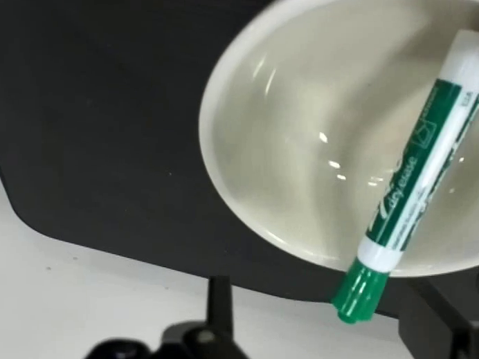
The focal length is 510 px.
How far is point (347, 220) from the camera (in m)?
0.227
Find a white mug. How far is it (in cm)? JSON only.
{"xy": [288, 151], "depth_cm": 21.2}
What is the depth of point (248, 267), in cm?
34.8
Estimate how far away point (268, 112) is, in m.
0.197
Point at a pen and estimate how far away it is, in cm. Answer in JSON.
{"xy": [417, 169], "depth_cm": 18.1}
